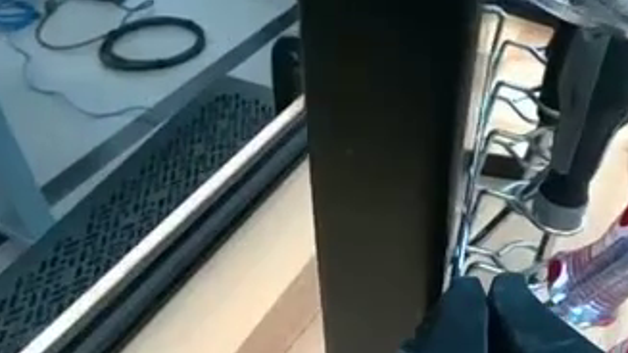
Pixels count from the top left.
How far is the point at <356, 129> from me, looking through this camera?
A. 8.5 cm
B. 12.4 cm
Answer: A
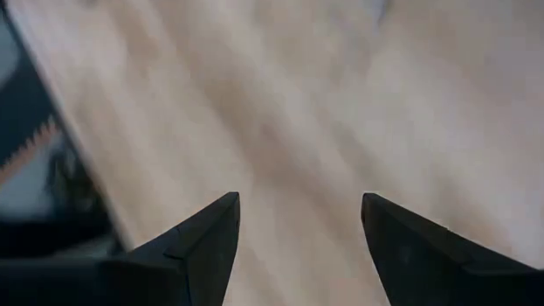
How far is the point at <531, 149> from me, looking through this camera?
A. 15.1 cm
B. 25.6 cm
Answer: B
